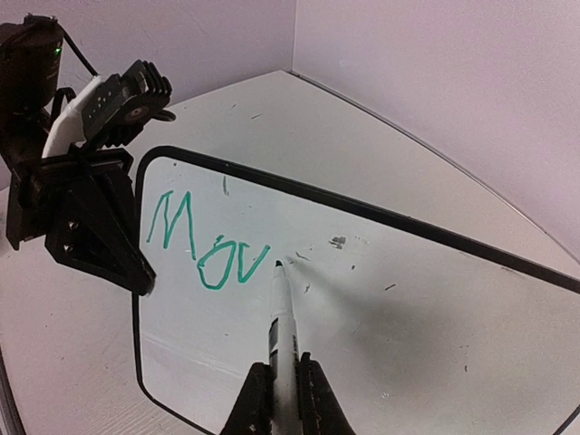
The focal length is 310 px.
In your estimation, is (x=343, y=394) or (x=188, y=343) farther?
(x=188, y=343)

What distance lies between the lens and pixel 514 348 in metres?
0.11

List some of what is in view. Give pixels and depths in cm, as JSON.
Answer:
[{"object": "marker", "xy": [279, 313], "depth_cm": 10.5}]

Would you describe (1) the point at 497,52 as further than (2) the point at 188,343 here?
Yes

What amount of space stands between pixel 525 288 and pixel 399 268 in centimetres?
6.1

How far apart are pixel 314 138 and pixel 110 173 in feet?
1.26

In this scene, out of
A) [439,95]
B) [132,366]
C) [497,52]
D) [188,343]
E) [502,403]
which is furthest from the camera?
[439,95]

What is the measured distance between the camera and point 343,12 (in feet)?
1.84

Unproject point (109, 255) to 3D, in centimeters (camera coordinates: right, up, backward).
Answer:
(-10.7, -2.2, -17.2)

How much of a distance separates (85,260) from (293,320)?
0.14 m

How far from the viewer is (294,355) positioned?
0.09 metres

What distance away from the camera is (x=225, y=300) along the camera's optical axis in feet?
0.52

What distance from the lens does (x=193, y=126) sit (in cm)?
53.1

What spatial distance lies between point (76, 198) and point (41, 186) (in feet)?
0.08

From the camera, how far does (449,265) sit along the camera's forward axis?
0.12m

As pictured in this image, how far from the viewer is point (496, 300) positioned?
4.41 inches

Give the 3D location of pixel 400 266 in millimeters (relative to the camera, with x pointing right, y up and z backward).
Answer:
(49, -20, -124)

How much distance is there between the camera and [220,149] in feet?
1.59
